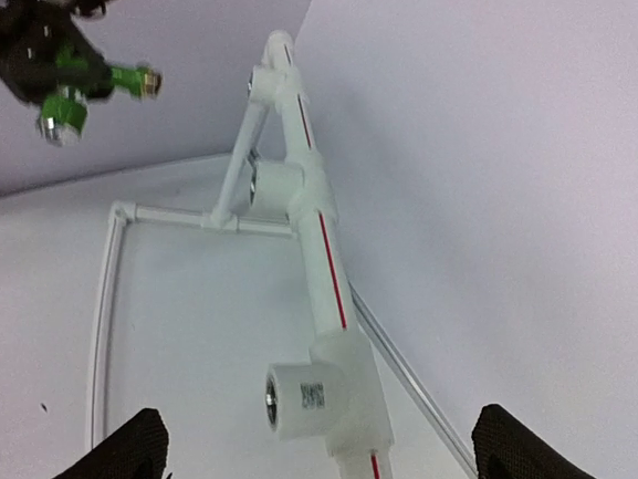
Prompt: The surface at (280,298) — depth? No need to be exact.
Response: Around 67 cm

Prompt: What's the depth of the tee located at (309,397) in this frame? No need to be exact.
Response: Around 16 cm

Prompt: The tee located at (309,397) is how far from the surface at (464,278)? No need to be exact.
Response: Around 46 cm

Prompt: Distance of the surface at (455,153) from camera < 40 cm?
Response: No

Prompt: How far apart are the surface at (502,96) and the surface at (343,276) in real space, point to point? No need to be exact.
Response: Around 38 cm

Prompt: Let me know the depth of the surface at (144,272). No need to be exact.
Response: Around 59 cm

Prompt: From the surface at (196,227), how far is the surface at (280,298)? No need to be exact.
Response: Around 21 cm

